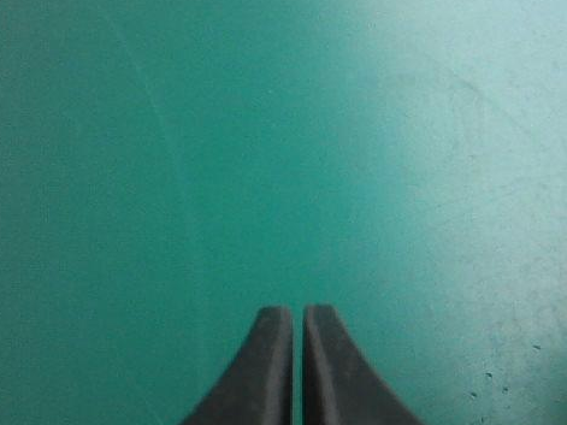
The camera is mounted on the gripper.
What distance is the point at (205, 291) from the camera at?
about 39.4 centimetres
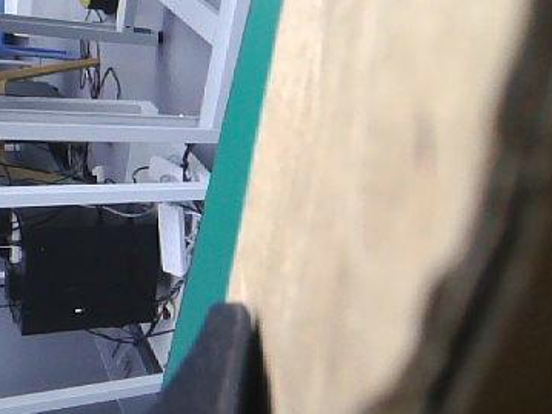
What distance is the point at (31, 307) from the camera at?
about 281.2 centimetres
